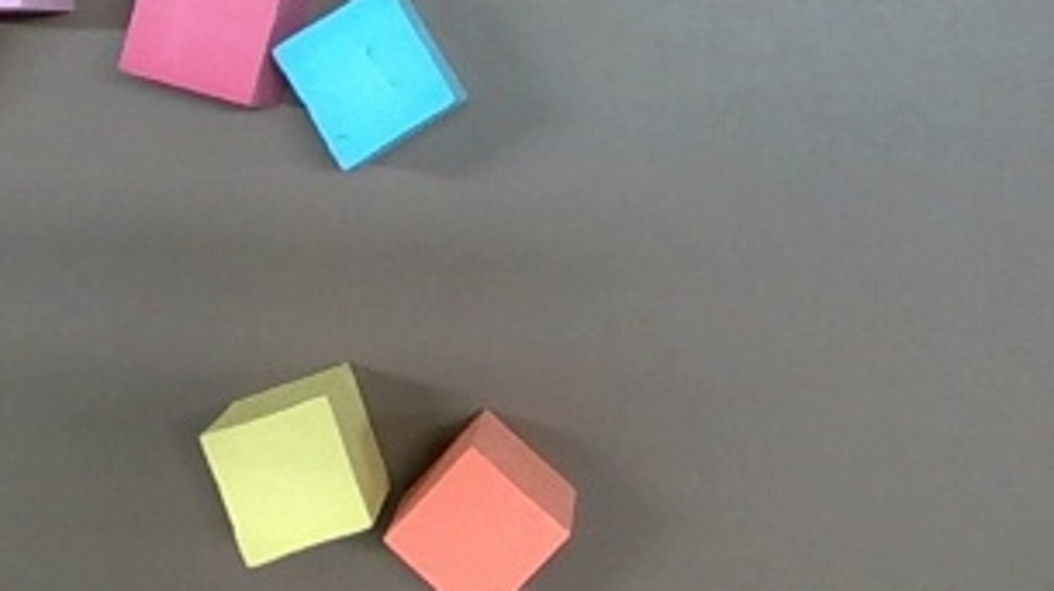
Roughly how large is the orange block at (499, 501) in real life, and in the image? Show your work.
Actual size ≈ 7.6 cm
Endpoints: (427, 581), (541, 456)
Size in the image = √((541 − 427)² + (581 − 456)²) = 169 px
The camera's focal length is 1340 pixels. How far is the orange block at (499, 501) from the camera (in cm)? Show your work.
Depth = focal length × actual size ÷ size in the image = 1340 × 7.6 ÷ 169 = 60.3 cm
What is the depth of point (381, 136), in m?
0.577
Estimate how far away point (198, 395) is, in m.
0.644
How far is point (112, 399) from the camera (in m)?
0.645
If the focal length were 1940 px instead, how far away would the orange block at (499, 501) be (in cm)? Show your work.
Depth = focal length × actual size ÷ size in the image = 1940 × 7.6 ÷ 169 = 87.2 cm
